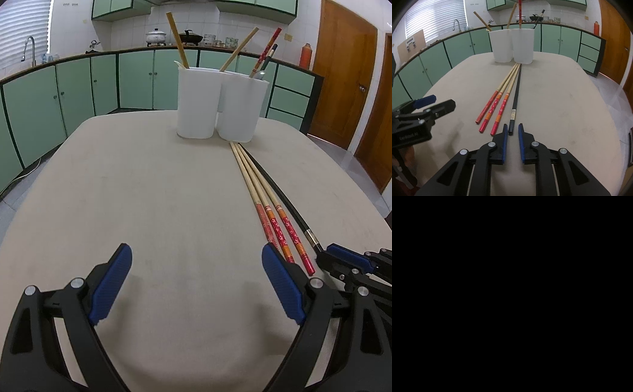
(1) At what distance from the camera does the white containers located at 502,45 appear (centimetres)? Just the number.
Solution: 26.4
(2) depth from camera for the black chopstick located at 516,93
Measure in centimetres. Just the number.
Solution: 17.8
(3) The beige table located at 558,98 is how far from the white containers located at 502,45 (centimetres)? Just the number.
Solution: 23.9
(4) how far away is point 449,159 from the camera in this shot
Measure in centimetres. Just the number.
Solution: 9.3
(5) Camera-wise, point 517,115 or point 503,86, which is closer?
Solution: point 517,115
(6) What's the range from the camera to point 556,40 (centimetres)? Just the number.
Solution: 124.6
(7) Can you tell how far the beige table located at 558,98 is from the camera (centimetres)? Just the number.
Solution: 16.4
(8) Camera-to-point 487,33 range (centimetres)? Just the number.
Solution: 143.7
